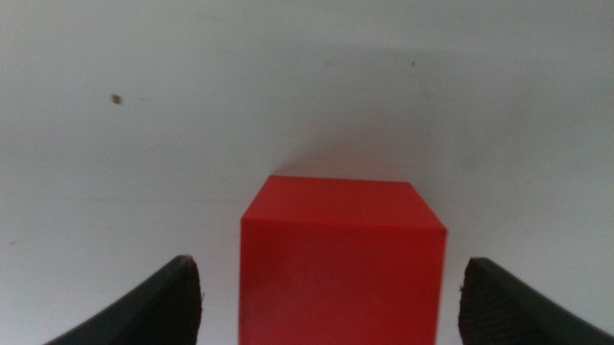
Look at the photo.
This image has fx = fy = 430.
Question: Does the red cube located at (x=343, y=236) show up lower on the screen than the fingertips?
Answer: No

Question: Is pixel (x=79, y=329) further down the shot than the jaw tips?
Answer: Yes

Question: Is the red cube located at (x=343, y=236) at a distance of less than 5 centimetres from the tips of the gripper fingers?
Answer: Yes

